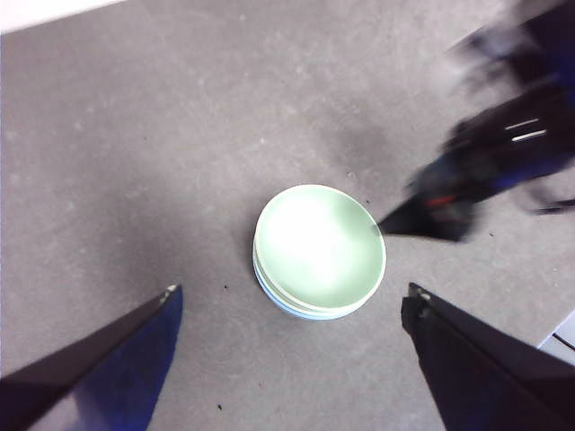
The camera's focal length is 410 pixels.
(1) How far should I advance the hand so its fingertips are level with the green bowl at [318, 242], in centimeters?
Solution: 33.9 cm
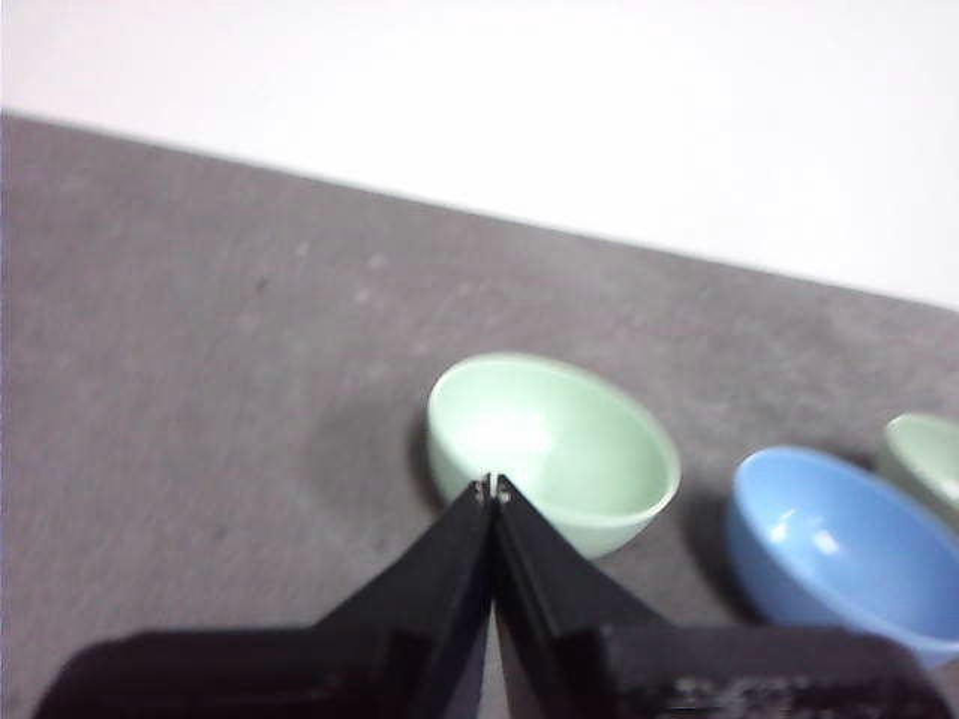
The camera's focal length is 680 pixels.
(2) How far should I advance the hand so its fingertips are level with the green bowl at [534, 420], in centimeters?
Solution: 26.9 cm
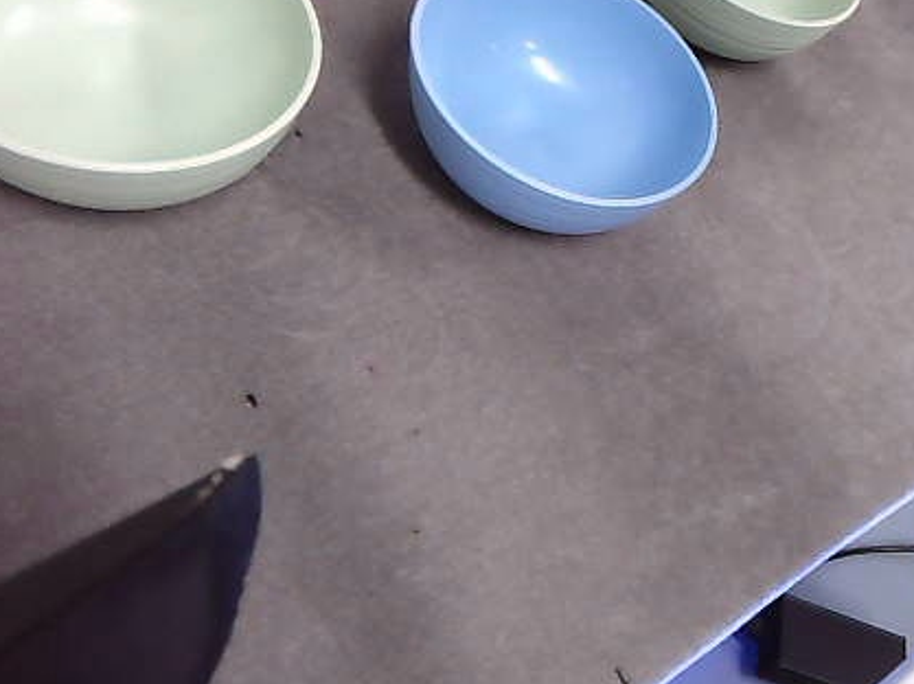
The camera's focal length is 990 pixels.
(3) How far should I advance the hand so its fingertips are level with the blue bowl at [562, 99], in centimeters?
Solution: 36.0 cm
